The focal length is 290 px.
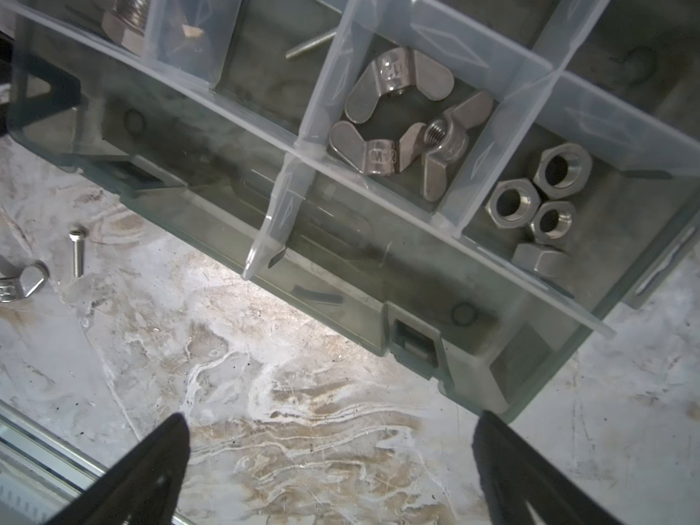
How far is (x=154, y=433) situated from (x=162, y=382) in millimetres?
194

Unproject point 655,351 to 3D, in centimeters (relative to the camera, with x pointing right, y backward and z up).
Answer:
(17.8, -18.4, -4.8)

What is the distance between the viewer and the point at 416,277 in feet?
0.620

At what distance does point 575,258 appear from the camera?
0.176 meters

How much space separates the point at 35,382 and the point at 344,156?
342 mm

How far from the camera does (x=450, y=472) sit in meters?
0.224

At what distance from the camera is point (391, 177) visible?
0.568 ft

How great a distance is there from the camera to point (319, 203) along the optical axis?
184 mm

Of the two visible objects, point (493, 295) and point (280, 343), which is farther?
point (280, 343)

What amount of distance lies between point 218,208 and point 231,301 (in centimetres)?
6.3

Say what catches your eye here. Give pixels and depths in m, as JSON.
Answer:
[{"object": "loose wing nut", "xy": [9, 281], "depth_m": 0.213}]

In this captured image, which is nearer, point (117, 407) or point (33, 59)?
point (33, 59)

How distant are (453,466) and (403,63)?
0.819 ft

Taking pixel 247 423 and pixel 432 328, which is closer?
pixel 432 328

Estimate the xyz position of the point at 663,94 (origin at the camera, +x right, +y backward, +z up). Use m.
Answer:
(0.150, -0.151, 0.076)

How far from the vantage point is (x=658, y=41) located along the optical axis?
5.72 inches

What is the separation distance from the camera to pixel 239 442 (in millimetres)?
243

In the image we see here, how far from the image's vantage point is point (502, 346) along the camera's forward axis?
0.613ft
